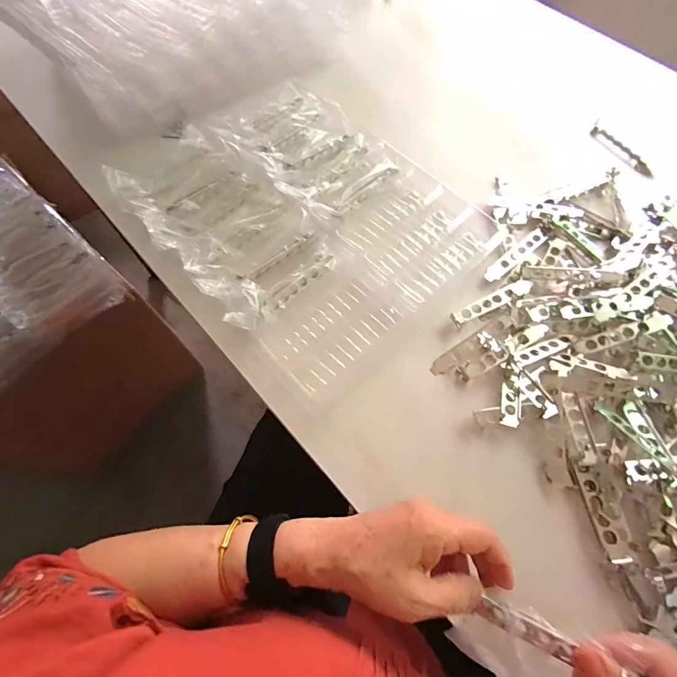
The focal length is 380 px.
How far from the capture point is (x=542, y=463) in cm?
40.2

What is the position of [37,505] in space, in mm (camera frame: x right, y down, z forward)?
(-680, 379, 861)

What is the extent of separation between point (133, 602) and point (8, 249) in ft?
2.376

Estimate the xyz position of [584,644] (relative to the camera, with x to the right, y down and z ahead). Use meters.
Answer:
(0.159, 0.198, 0.246)

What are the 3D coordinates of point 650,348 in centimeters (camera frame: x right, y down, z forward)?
(34.5, 1.1, 42.1)

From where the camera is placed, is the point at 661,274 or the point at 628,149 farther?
the point at 628,149

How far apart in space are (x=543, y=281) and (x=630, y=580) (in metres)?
0.327

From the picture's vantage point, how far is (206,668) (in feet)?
0.681

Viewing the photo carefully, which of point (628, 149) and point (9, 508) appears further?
point (9, 508)

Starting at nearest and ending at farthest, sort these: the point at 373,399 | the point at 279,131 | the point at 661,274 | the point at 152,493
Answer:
1. the point at 373,399
2. the point at 661,274
3. the point at 279,131
4. the point at 152,493

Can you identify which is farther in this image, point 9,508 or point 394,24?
point 9,508

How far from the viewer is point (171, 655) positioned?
20.9 centimetres

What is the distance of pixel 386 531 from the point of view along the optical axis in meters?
0.275

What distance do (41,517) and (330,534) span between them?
0.927 meters

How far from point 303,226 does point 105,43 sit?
351mm

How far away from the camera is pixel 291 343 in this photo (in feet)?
1.461

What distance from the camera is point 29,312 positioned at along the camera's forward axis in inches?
25.01

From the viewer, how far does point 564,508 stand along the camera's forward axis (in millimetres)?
385

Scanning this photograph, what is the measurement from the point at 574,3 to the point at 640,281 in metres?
0.700

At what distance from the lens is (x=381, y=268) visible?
19.26 inches

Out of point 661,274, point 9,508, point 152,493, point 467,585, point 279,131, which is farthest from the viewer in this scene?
point 152,493

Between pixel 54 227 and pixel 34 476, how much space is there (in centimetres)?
54.1

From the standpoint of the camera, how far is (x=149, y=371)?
3.154 ft
